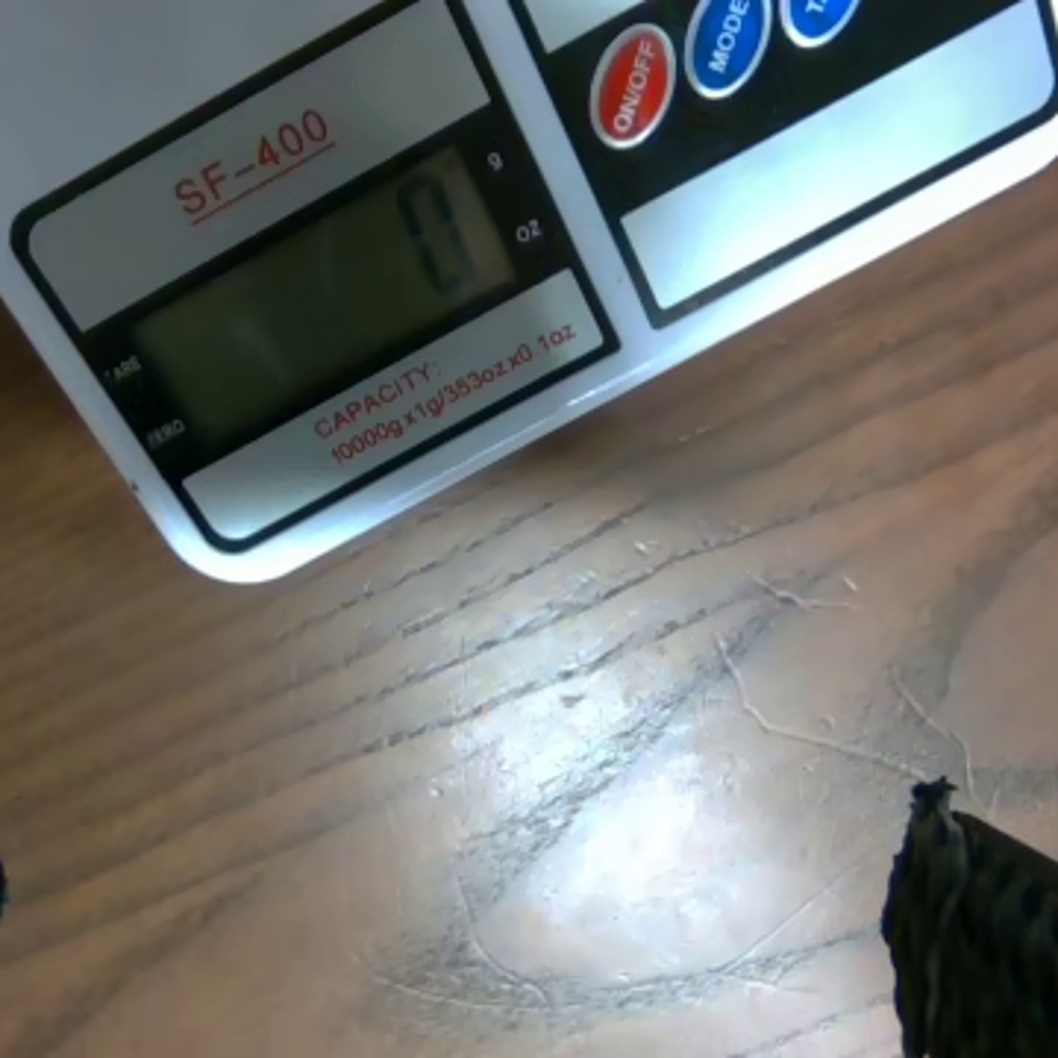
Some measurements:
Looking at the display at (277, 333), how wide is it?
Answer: about 0.021 meters
